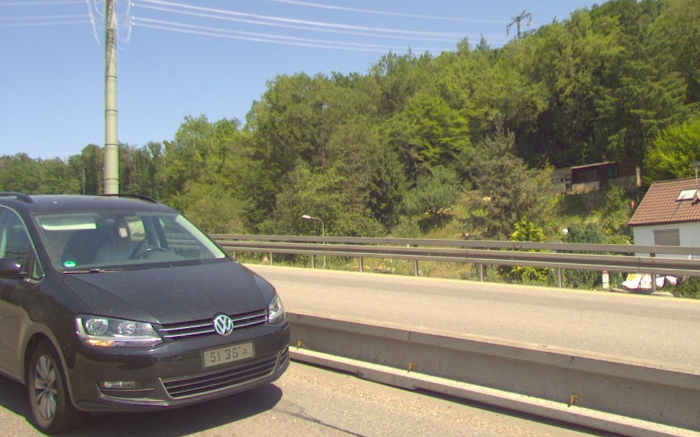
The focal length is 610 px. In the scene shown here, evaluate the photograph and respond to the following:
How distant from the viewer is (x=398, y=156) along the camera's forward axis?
7433cm

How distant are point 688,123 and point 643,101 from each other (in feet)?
14.1

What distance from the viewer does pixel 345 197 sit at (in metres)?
68.4

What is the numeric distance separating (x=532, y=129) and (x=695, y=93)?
21.6 m

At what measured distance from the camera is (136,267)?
561cm

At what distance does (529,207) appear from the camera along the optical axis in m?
38.5

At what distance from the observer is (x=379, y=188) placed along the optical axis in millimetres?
72422

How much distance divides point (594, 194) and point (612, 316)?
188 feet

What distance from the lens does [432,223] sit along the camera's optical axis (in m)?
72.7

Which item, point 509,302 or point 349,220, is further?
point 349,220

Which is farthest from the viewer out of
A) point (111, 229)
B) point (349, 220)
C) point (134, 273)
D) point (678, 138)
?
point (349, 220)

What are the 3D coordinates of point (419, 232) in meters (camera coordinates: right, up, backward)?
(8.16, -1.54, -70.30)

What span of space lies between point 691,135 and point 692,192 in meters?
8.59

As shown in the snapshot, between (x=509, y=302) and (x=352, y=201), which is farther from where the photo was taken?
(x=352, y=201)

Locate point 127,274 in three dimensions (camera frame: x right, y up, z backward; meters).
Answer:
(-1.89, -0.46, -5.44)

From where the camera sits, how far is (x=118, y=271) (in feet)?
18.0

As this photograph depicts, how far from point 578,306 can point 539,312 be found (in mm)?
1096

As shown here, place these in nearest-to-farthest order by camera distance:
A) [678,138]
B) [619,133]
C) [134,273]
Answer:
[134,273]
[678,138]
[619,133]

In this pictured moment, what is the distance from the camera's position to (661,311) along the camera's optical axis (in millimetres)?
9096

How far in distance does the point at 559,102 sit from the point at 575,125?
11.1ft

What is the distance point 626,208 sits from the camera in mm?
53797

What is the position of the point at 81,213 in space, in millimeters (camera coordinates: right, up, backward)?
(-2604, 53, -6219)

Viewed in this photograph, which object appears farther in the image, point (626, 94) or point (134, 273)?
point (626, 94)
